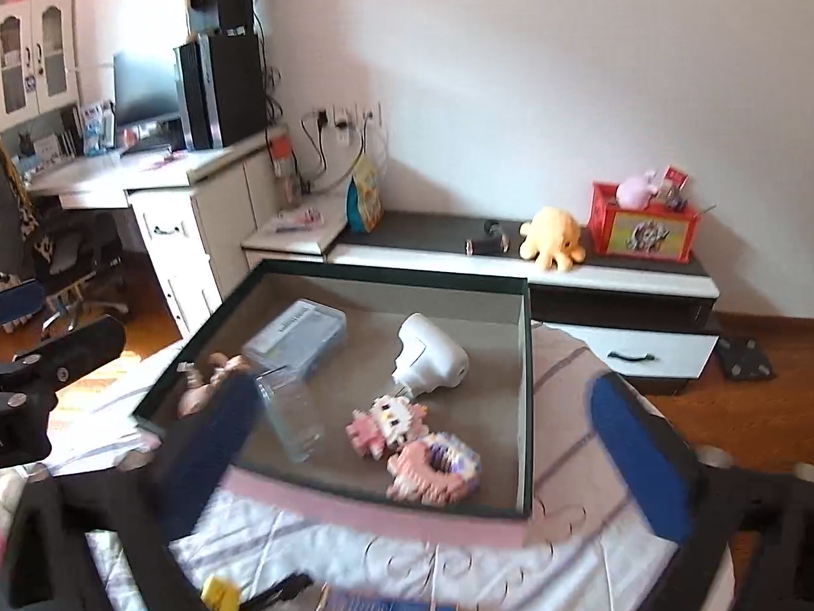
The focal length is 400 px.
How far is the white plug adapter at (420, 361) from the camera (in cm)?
32.6
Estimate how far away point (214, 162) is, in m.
1.033
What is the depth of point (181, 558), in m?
0.179
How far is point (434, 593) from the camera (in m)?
0.178
